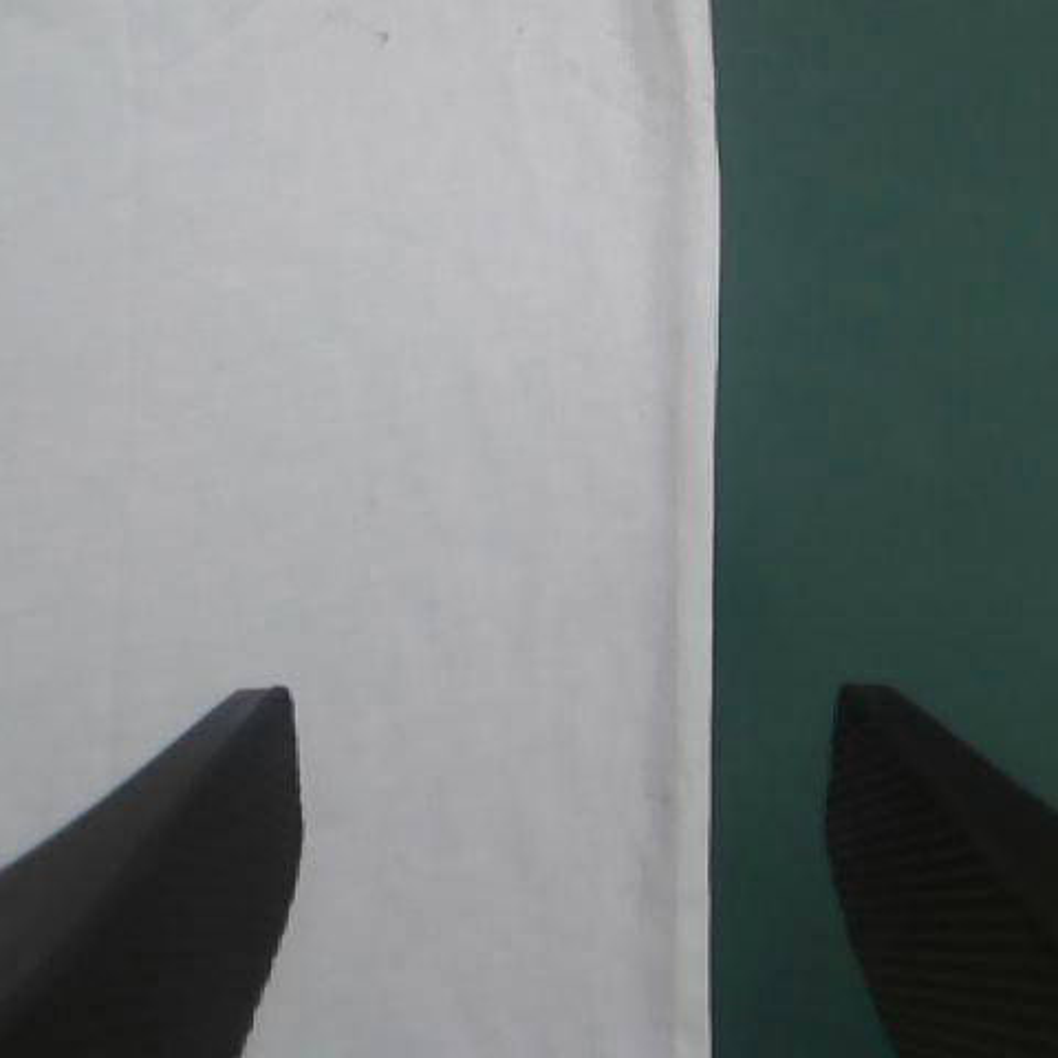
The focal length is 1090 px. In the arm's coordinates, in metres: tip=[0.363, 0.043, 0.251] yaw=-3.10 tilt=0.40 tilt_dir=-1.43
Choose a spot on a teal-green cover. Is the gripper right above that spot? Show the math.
Teal-green cover: at (984, 375)
Spot straight below the gripper: (573, 617)
Gap right in the image ~ 0.107 m
Gap up in the image ~ 0.067 m
Image right, in the arm's axes = (cos(yaw), sin(yaw)) = (cos(-3.10), sin(-3.10)) = (-0.999, -0.042)
Image up, in the arm's axes = (-sin(yaw), cos(yaw)) = (0.042, -0.999)
Move = gap right * image right + gap up * image up = 0.107 * (-0.999, -0.042) + 0.067 * (0.042, -0.999) = (-0.104, -0.071) m
Goal = tip + move = (0.363, 0.043) + (-0.104, -0.071) = (0.259, -0.028) m
Distance to move = sqrt((-0.104)**2 + (-0.071)**2) = 0.126 m
Lined up (within 0.02 m)? 0.126 >= 0.02, so no
